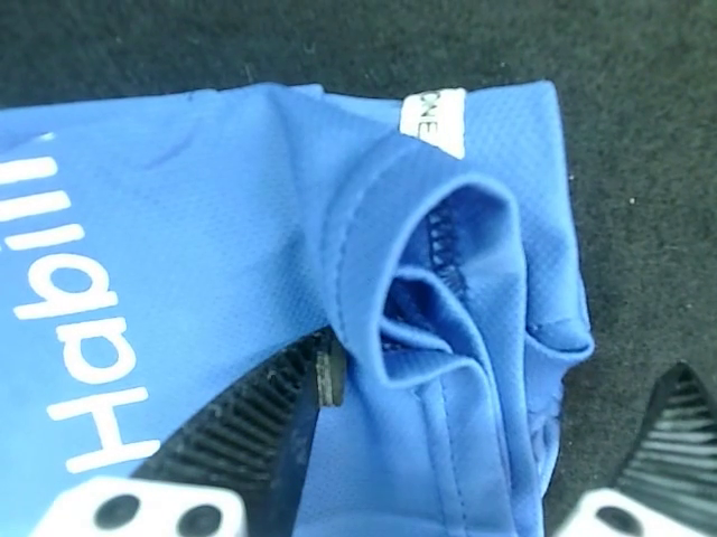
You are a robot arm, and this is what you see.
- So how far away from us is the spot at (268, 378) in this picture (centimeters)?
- about 10.7 cm
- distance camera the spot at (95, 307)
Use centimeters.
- about 13.0 cm
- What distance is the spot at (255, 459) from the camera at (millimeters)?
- about 90 mm
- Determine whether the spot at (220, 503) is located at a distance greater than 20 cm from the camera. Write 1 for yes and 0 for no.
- 0
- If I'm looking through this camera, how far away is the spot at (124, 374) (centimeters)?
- about 13.3 cm
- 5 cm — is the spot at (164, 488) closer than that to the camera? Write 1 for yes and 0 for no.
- 0
